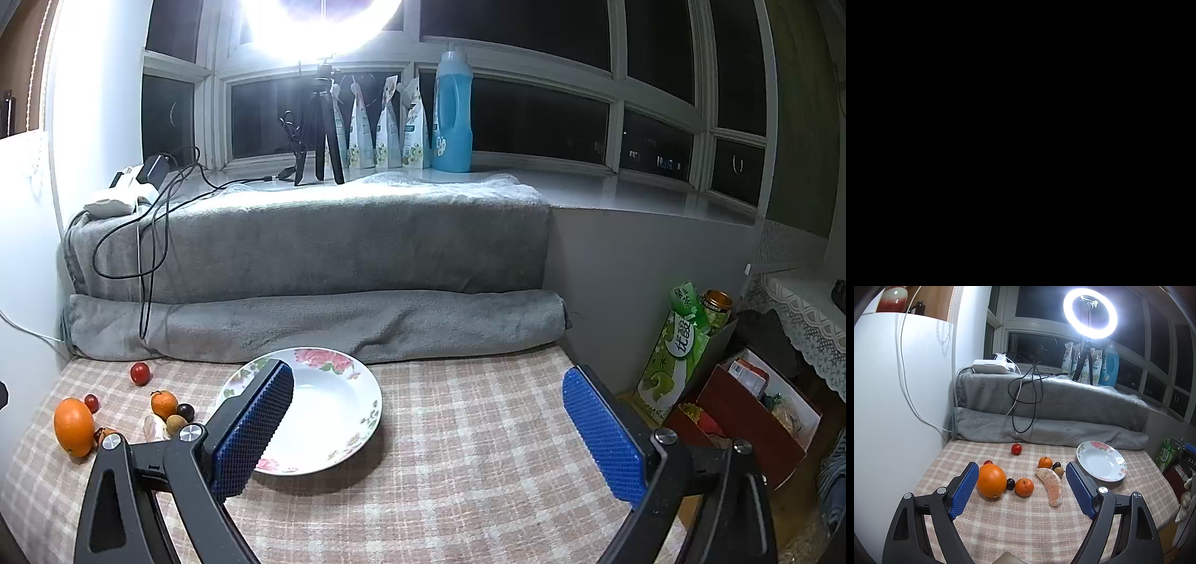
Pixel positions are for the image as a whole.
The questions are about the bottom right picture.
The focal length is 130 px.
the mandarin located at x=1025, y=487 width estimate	4.0 centimetres
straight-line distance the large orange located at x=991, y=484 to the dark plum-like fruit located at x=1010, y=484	5.7 centimetres
